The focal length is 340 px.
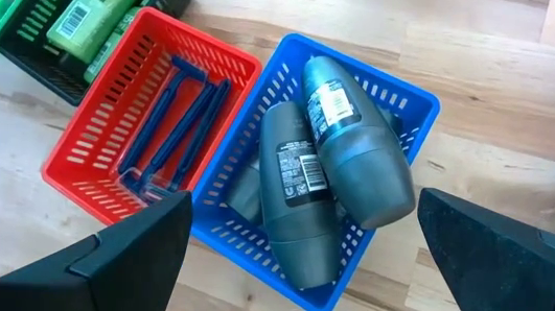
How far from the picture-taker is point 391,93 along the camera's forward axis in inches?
8.87

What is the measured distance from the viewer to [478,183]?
24.9 cm

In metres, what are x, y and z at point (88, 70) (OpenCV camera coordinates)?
(-0.165, -0.075, 0.298)

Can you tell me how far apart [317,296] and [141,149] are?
0.190m

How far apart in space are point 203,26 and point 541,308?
1.030ft

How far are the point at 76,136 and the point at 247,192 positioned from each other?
0.469ft

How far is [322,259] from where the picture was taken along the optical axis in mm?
197

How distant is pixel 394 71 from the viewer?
0.275 m

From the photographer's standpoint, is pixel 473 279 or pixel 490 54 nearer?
pixel 473 279

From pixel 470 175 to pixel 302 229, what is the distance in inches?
5.66

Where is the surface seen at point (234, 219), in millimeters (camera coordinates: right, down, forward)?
(-34, 51, 273)

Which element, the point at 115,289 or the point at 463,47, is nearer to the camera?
the point at 115,289

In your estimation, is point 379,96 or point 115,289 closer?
point 115,289

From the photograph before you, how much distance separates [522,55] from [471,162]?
0.306 feet

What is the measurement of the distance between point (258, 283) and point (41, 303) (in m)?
0.234

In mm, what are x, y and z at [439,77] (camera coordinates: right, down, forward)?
(129, -62, 267)

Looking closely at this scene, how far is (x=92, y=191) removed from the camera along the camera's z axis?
0.862ft

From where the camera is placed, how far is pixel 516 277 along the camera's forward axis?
0.241 ft

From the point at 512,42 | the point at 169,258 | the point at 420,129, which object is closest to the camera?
the point at 169,258

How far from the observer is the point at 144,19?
0.861ft

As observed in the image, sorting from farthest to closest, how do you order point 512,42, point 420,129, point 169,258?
point 512,42 → point 420,129 → point 169,258

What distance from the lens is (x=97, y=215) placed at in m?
0.238

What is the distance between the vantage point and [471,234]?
87 millimetres
